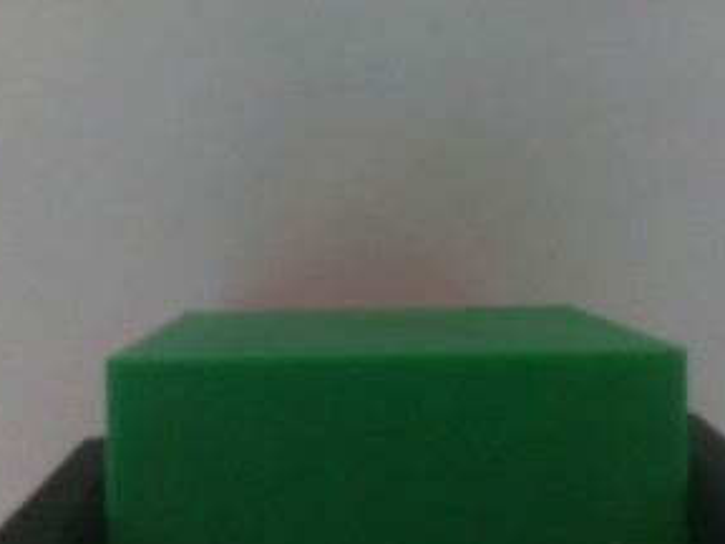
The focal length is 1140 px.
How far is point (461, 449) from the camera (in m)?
0.11
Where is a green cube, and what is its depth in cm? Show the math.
Pixel: (401, 472)
Edges: (106, 494), (685, 494)
Size in the image = 685 - 106 = 579 px
Actual size ~ 5.2 cm
Depth = focal length * actual size / size in the image = 1140 * 5.2 / 579 = 10.2 cm
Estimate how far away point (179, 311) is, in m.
0.20
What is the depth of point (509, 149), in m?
0.21
